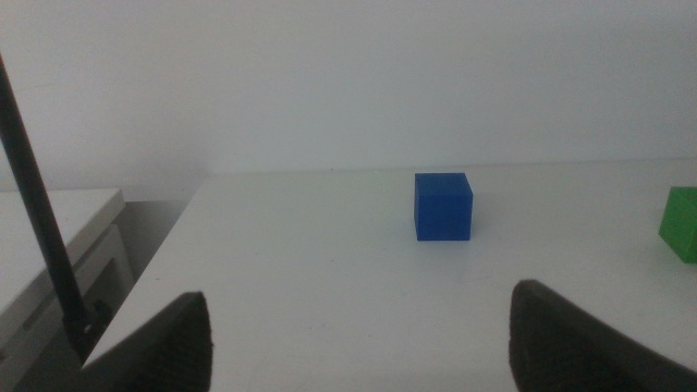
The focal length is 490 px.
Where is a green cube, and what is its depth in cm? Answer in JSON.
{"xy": [680, 222], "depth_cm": 43.3}
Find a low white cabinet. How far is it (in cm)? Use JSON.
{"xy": [24, 242], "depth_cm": 53.7}
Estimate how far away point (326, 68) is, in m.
0.589
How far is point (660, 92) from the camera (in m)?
0.586
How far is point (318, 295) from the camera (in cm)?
41.9
